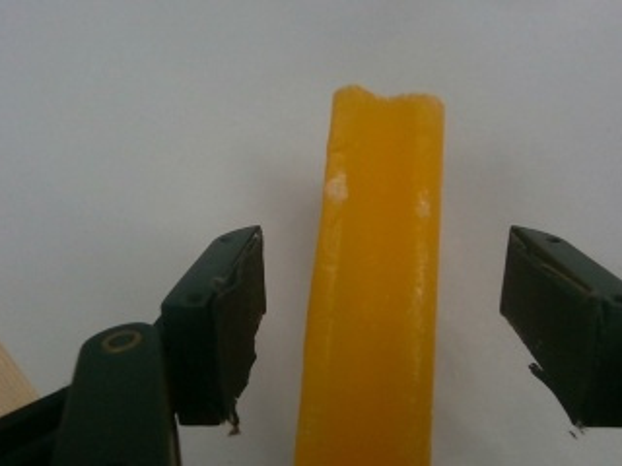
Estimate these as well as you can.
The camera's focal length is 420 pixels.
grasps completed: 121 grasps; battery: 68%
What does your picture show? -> It shows my open dark gripper fingers on either side of a long yellow-orange bar that lies on a plain pale surface.
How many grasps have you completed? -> 121 grasps
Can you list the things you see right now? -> I see a long yellow-orange bar, a pale surface, my dark gripper fingers and a bit of something tan in the lower left corner.
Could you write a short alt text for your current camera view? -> A yellow-orange bar on a pale surface between two dark gripper fingers.
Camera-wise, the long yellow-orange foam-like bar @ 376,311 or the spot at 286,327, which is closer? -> Closer: the long yellow-orange foam-like bar @ 376,311
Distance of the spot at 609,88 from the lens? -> 167 mm or so.
